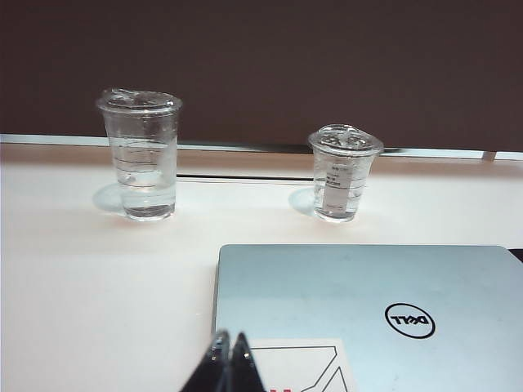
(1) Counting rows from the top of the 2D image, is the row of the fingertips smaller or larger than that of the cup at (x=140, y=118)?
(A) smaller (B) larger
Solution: (B)
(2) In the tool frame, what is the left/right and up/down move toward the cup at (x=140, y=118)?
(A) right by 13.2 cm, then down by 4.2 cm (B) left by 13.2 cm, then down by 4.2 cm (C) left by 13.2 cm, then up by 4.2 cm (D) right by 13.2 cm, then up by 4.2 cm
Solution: (B)
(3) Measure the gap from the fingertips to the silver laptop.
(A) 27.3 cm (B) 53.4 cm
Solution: (A)
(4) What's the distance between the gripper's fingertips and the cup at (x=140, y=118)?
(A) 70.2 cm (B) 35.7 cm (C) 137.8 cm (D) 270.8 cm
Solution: (B)
